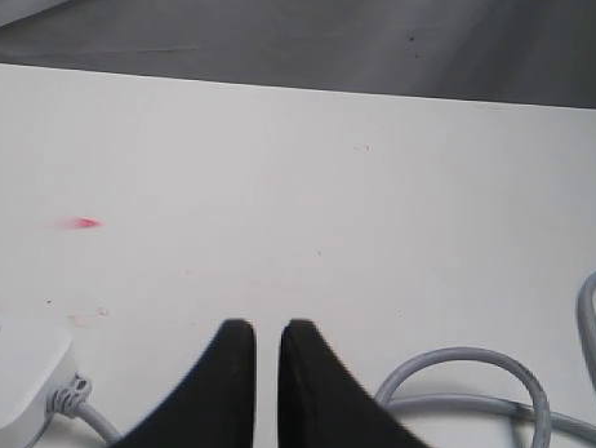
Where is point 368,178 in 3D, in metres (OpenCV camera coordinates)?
(0.059, -0.038, 0.542)

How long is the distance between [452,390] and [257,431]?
110 millimetres

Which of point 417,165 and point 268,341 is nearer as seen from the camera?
point 268,341

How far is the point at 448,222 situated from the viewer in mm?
491

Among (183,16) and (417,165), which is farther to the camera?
(183,16)

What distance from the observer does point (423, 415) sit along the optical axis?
1.110ft

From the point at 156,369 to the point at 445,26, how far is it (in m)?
1.02

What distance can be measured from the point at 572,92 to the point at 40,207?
3.521 ft

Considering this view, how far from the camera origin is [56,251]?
43.3 centimetres

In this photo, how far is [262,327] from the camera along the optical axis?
0.38 m

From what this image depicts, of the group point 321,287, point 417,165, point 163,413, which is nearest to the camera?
point 163,413

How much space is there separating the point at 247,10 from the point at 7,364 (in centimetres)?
101.6

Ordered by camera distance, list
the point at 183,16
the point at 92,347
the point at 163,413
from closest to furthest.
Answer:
the point at 163,413, the point at 92,347, the point at 183,16

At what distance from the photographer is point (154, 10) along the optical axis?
1.20 m

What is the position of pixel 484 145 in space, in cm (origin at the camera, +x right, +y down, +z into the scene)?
(17.2, -7.3, 60.2)

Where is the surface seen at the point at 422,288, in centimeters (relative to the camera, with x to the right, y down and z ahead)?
(8.1, 4.2, 42.4)

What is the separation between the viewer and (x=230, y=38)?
1228 millimetres

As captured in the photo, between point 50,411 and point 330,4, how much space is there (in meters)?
1.03

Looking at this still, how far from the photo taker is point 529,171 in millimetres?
563

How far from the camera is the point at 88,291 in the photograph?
15.74 inches

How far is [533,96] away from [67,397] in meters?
1.15

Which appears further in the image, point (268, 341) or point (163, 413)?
point (268, 341)

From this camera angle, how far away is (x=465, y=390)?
354mm
